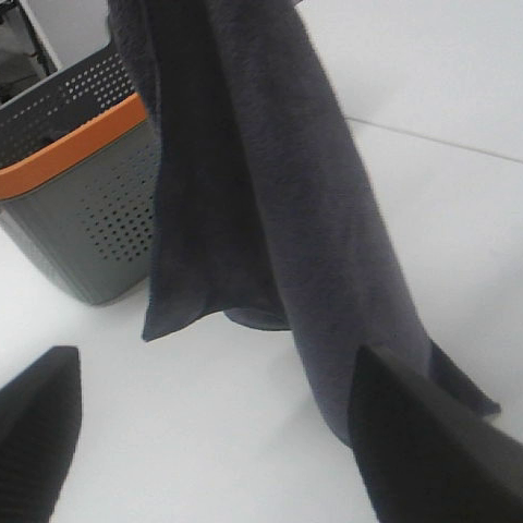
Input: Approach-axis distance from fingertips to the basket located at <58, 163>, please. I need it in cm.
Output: That'd be 37.7 cm.
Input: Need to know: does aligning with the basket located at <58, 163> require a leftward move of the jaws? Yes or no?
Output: Yes.
